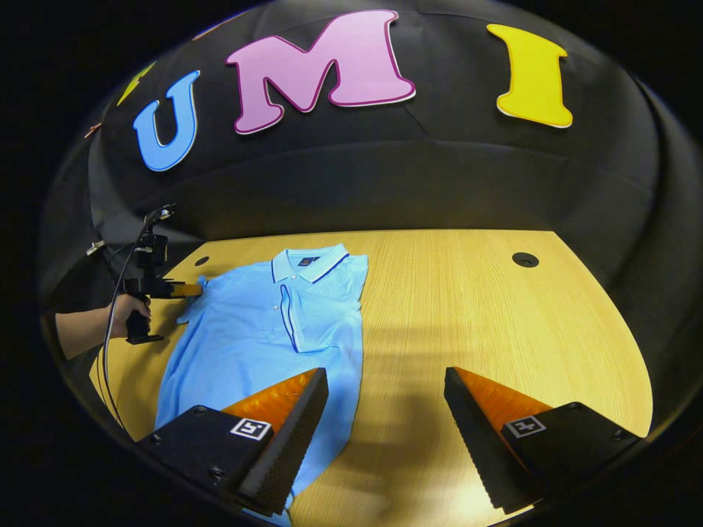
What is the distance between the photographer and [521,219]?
1.429ft

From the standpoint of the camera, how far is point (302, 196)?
52.4 centimetres

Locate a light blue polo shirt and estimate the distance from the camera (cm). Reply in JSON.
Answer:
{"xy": [250, 351], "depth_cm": 30.4}

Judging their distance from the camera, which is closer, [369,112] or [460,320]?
[460,320]

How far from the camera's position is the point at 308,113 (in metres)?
0.35

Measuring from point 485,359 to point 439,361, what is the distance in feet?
0.18

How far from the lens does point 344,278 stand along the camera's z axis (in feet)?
1.38

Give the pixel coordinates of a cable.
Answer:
[108, 345]

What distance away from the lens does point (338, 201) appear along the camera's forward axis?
519 mm

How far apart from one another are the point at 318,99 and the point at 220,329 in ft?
1.62

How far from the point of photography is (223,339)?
331mm

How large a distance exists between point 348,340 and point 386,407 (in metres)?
0.11

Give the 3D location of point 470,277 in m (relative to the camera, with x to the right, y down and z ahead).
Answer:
(0.201, 0.027, 0.362)

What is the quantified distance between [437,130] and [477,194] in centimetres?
17.7

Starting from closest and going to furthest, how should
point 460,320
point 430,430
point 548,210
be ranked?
point 430,430 < point 460,320 < point 548,210

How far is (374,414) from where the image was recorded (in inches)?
7.83

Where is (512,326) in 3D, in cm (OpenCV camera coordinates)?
(21.4, 9.7, 25.1)

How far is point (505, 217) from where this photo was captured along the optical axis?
445mm

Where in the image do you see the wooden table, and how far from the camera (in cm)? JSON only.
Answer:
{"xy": [485, 314], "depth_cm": 28.4}

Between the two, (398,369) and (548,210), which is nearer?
(398,369)
